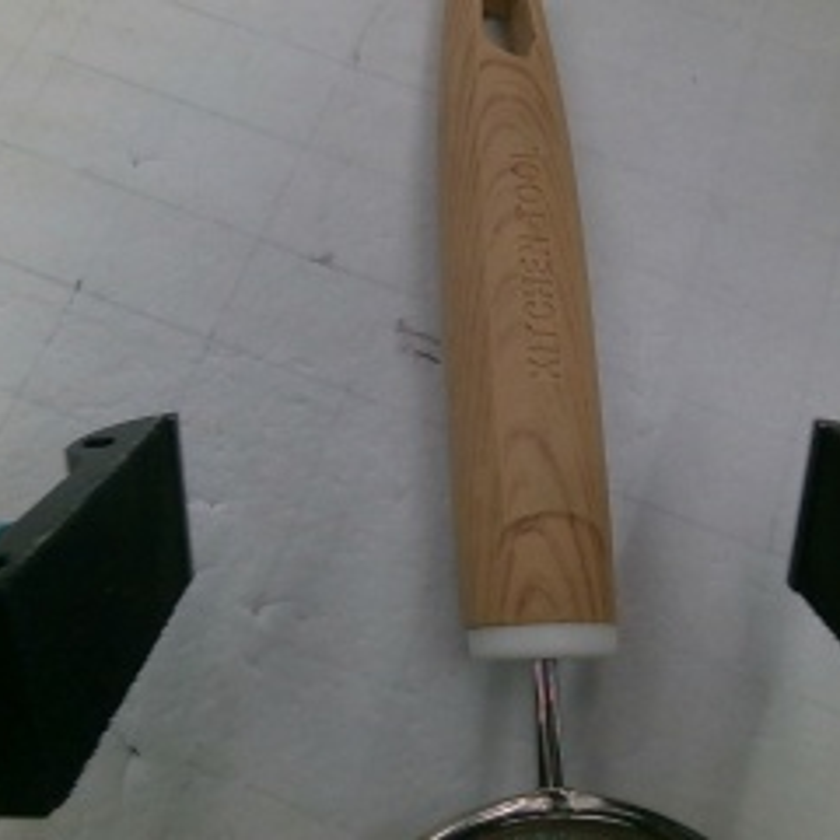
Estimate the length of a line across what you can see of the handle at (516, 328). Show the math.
Physical size ≈ 2.0 cm
Edges: (446, 334), (589, 322)
Apparent size = sqrt((589 - 446)^2 + (334 - 322)^2) = 144 px
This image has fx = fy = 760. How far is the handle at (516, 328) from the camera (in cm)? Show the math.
Distance = focal length * physical size / apparent size = 760 * 2.0 / 144 = 10.6 cm
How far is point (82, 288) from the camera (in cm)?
12.3
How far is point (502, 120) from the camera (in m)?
0.12
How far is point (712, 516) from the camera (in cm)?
12.0
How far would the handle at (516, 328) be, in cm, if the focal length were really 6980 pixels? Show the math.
Distance = focal length * physical size / apparent size = 6980 * 2.0 / 144 = 96.9 cm
